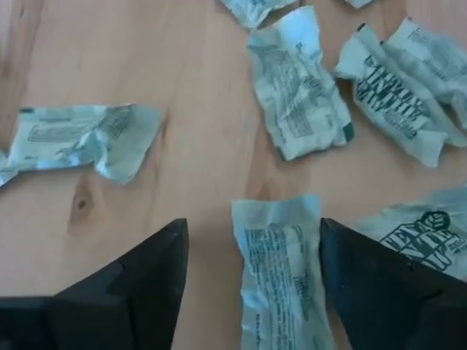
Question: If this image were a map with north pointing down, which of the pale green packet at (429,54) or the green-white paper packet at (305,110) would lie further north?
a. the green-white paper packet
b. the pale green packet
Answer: a

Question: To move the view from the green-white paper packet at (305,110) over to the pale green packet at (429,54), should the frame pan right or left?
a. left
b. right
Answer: b

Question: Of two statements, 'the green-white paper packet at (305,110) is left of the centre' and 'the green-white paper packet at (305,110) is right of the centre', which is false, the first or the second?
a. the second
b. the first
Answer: b

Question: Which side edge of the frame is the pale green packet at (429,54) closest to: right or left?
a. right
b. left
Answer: a

